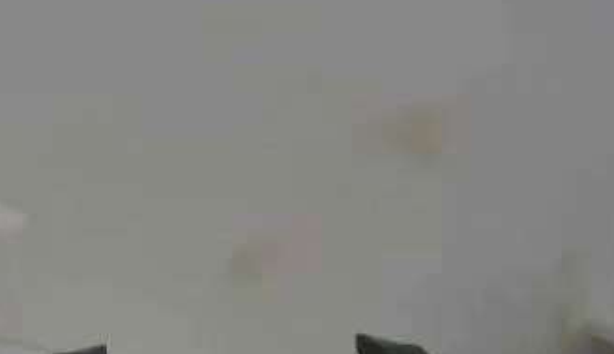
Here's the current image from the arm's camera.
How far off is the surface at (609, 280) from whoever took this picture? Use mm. 778
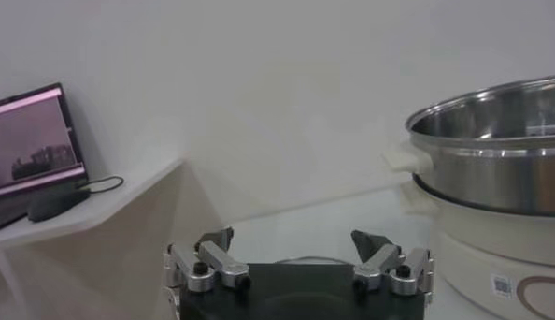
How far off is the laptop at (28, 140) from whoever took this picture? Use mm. 792
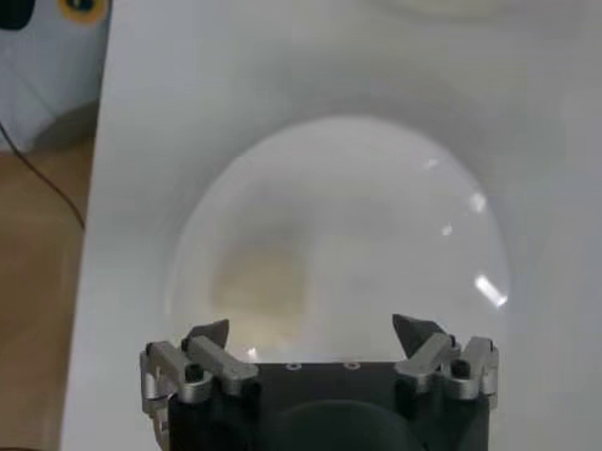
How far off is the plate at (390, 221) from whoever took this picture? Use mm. 372
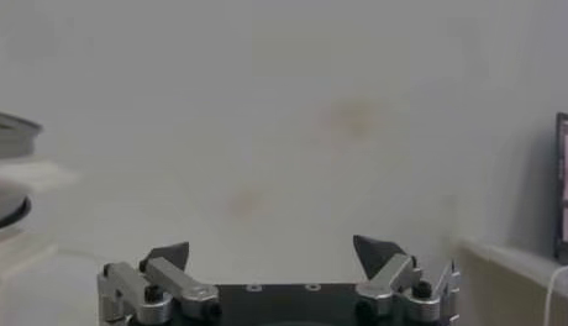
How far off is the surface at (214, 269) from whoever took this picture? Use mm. 683
